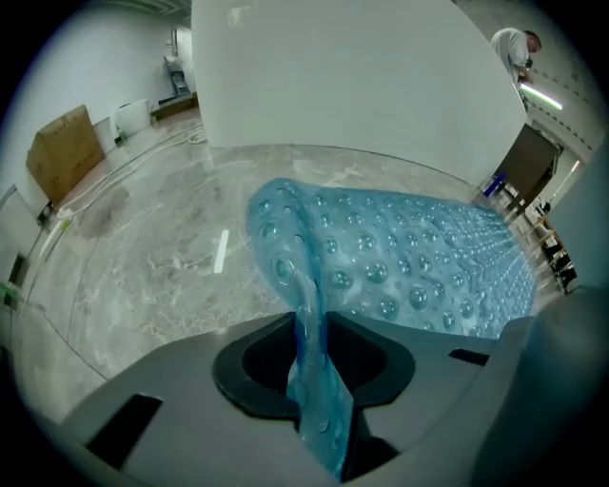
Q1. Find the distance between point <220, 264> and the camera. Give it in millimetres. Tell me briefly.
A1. Around 143mm.

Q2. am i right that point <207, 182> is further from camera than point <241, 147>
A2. No.

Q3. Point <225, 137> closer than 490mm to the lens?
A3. Yes.

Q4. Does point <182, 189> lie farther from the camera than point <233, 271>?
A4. Yes.

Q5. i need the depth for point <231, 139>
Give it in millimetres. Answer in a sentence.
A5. Its depth is about 298mm.

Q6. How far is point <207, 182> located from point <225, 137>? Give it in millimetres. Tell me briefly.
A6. Straight line: 176mm.

